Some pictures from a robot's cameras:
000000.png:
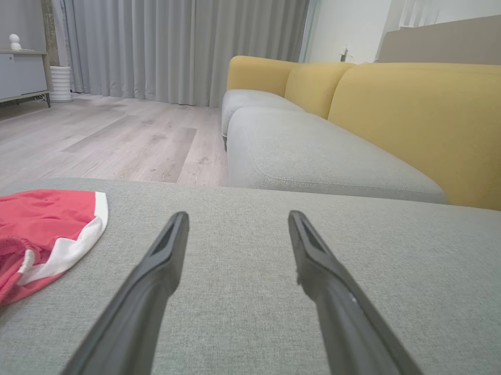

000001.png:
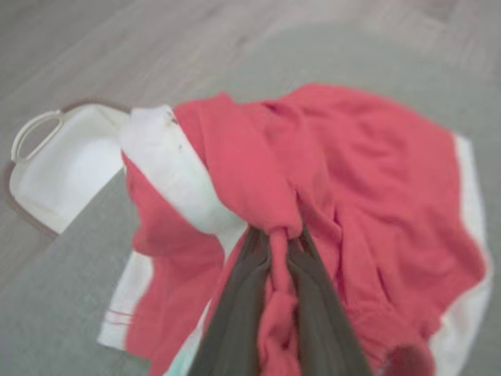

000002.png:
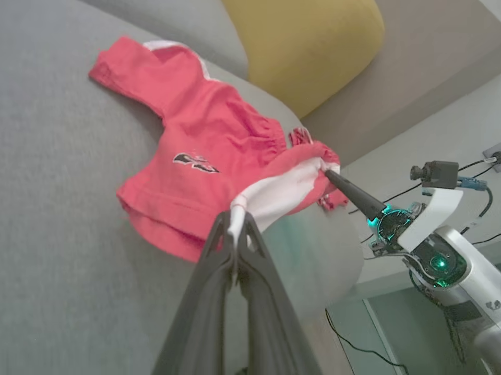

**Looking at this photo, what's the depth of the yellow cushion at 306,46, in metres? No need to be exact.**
0.8 m.

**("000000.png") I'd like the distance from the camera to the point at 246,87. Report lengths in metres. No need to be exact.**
2.7 m.

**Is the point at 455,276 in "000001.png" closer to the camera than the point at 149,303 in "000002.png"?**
Yep.

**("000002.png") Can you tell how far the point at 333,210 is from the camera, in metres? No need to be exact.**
0.6 m.

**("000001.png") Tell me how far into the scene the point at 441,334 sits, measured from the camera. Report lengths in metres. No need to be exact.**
0.1 m.

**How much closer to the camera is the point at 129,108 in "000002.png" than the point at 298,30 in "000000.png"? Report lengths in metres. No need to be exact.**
3.0 m.

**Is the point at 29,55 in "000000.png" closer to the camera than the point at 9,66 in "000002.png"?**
Nope.

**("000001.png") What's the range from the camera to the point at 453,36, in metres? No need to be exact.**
0.7 m.

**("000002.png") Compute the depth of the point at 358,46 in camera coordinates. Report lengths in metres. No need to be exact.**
0.8 m.

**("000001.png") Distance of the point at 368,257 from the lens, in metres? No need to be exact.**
0.1 m.

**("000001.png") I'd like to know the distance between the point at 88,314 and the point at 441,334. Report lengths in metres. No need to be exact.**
0.2 m.

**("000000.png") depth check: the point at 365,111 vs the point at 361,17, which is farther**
The point at 361,17.

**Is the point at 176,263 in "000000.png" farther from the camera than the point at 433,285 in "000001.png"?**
Nope.

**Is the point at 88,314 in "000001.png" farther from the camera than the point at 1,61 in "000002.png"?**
Nope.

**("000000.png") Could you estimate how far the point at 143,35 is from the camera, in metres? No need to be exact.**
3.1 m.

